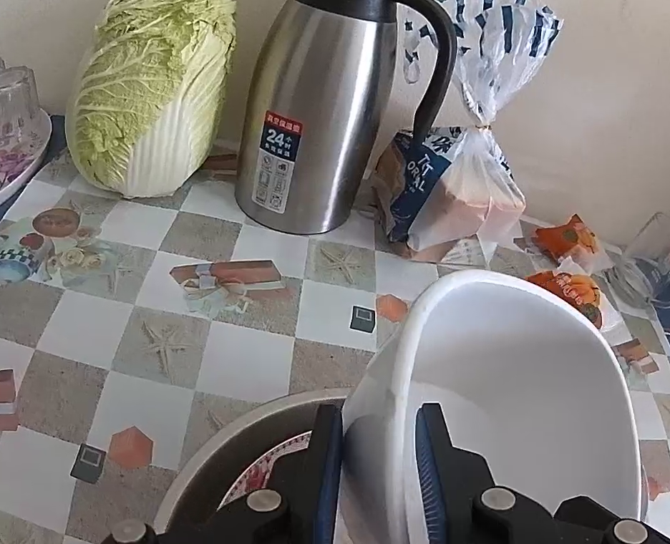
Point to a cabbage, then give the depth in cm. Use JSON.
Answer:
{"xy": [154, 84], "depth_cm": 30.4}

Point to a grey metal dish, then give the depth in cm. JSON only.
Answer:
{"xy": [232, 442], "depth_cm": 21.5}

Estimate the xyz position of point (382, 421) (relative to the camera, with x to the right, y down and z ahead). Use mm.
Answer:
(9, 30, 85)

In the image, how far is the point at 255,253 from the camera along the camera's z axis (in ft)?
1.302

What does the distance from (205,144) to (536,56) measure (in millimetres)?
310

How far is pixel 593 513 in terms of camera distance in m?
0.110

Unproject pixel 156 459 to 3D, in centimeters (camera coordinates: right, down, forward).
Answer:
(-11.8, 11.8, 24.9)

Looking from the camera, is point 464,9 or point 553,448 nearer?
point 553,448

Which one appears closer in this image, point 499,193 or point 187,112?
point 187,112

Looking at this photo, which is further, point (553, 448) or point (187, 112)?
point (187, 112)

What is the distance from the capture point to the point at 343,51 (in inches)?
12.64

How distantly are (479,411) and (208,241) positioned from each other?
302mm

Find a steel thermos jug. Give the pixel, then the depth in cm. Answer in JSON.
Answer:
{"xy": [326, 99], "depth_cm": 34.1}

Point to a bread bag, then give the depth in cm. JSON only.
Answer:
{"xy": [469, 170], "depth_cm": 37.4}

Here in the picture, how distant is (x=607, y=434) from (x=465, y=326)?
69mm

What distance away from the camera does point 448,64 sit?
312 mm

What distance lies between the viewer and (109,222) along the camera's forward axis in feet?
1.240

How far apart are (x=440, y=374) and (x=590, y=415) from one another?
0.199ft

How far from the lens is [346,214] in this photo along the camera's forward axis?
0.451 metres

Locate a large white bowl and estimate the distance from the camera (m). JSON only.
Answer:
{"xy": [526, 428], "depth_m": 0.154}

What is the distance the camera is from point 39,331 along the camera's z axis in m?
0.285

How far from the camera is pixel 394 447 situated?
0.082 m
